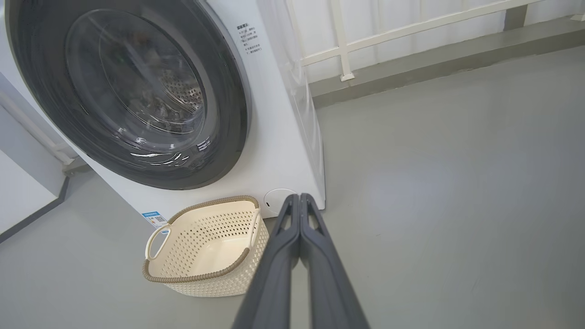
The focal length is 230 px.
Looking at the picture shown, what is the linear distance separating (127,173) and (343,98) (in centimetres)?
94.3

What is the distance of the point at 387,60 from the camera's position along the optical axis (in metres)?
1.16

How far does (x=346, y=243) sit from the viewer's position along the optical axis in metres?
0.51

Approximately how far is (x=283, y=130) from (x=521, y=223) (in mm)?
504

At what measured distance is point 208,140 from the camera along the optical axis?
45.2 cm

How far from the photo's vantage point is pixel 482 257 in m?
0.40

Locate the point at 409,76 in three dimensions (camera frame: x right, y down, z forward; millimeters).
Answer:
(563, -420, 1063)

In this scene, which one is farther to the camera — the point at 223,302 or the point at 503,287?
the point at 223,302

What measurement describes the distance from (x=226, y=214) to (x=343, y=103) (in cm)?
83.0

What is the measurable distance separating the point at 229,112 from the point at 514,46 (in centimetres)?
129.8

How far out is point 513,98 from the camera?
738 mm

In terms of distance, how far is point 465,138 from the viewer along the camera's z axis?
2.154 ft

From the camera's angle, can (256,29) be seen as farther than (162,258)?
No

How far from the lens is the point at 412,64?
1.07m

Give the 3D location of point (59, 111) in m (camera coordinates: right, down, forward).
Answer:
(-0.483, -0.108, 0.438)

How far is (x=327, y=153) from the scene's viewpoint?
0.82 metres

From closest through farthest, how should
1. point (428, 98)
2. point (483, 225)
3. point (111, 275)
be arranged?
point (483, 225), point (111, 275), point (428, 98)
